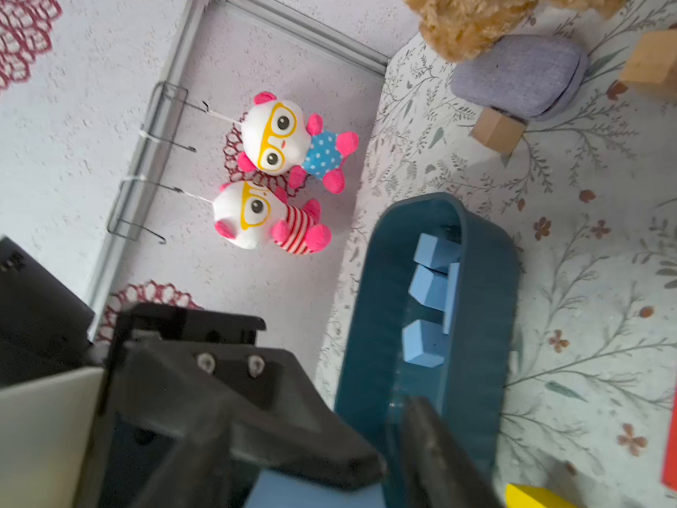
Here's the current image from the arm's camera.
> Is the dark teal tray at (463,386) beyond where the jaws end up after a 8 inches advance along their pointing direction?
no
> The light blue building block at (421,336): still ahead of the fingertips after they advance 4 inches in the direction they face?
yes
> Which way is the light blue building block at (421,336), left or right of the gripper jaws?
right
> Based on this wrist cam shot, is the dark teal tray left of where the TCP is now?
no
